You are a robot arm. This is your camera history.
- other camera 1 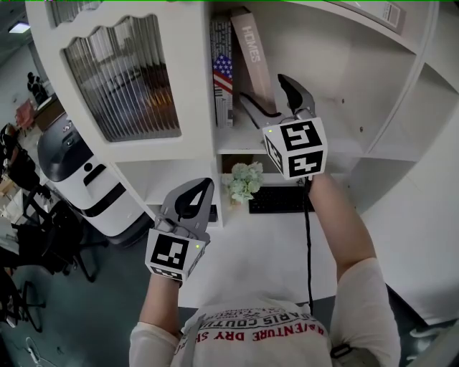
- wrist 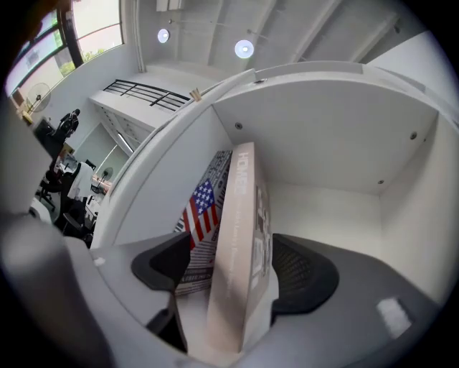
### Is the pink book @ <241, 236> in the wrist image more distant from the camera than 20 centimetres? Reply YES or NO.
NO.

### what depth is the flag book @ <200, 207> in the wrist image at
14.6 centimetres.

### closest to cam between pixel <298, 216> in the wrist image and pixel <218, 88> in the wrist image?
Pixel <218, 88> in the wrist image.

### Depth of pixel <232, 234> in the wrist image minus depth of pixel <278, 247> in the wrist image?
3.0 centimetres.

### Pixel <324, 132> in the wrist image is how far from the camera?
13.2 centimetres.

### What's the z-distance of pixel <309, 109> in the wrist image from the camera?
11.8 centimetres.

